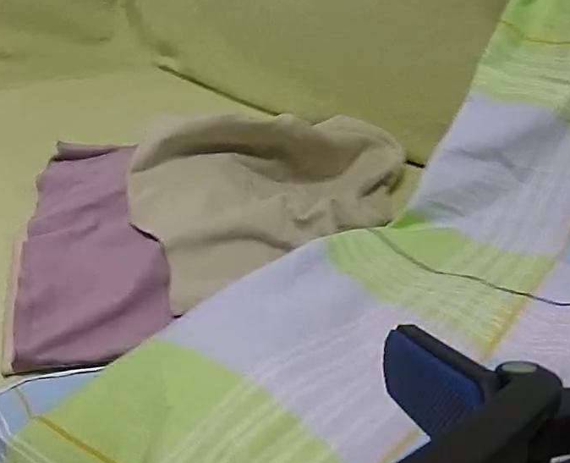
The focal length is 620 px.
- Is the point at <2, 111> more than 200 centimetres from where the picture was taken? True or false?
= False.
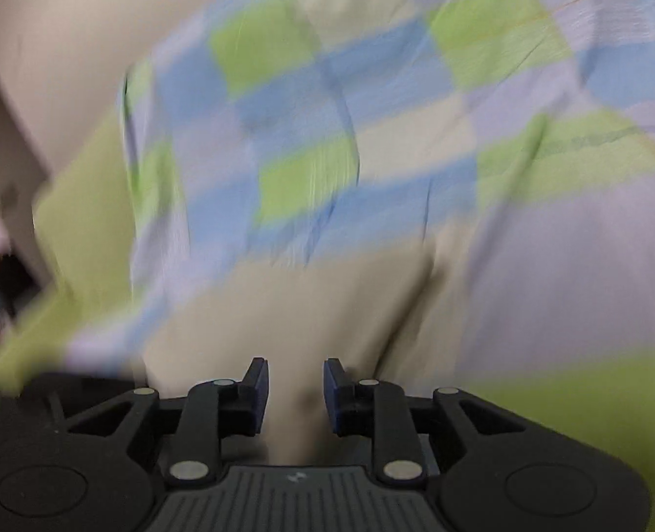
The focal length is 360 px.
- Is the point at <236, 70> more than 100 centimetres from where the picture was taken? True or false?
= False.
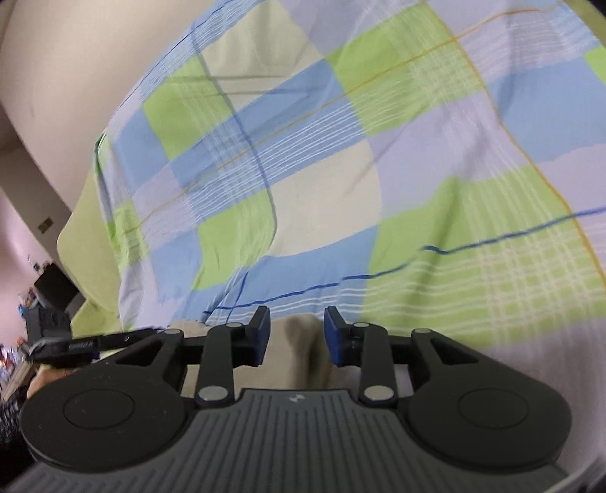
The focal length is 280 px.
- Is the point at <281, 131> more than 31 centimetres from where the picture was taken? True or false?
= True.
